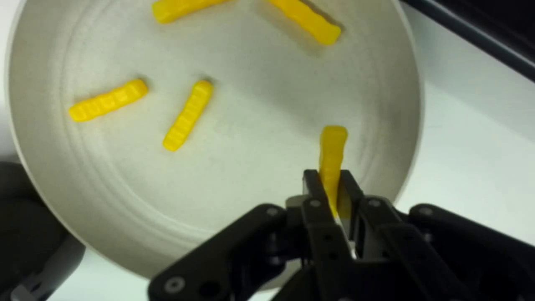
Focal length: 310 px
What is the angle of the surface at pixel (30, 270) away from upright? 17 deg
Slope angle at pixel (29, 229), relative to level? 89 deg
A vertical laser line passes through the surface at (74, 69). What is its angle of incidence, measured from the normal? 23 deg
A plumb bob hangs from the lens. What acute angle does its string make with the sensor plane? 69 deg
